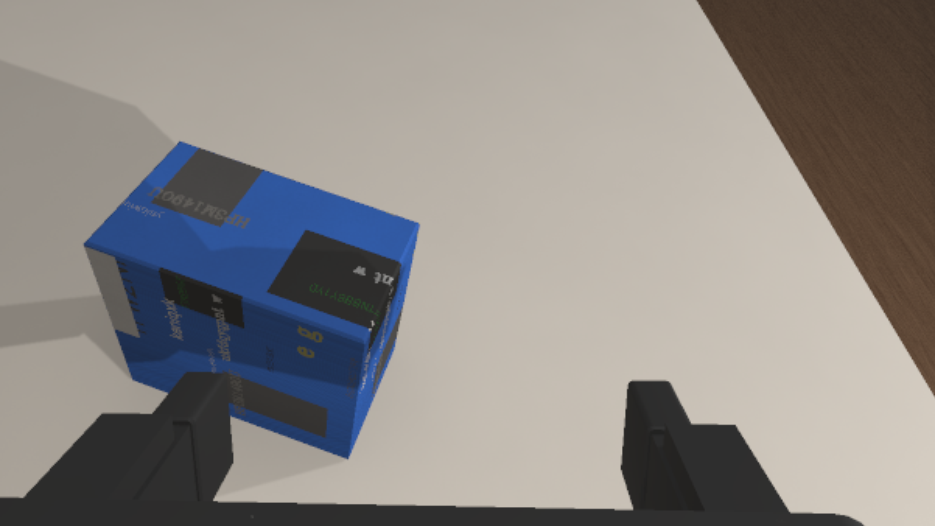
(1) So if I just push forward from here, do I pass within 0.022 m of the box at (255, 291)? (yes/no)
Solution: no
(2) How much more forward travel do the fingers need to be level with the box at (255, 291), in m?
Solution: 0.027 m
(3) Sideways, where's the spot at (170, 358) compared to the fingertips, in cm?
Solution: 8.4 cm to the left
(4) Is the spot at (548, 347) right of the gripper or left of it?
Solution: right
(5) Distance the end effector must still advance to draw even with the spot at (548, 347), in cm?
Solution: 11.0 cm
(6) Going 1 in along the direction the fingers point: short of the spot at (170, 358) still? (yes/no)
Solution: yes
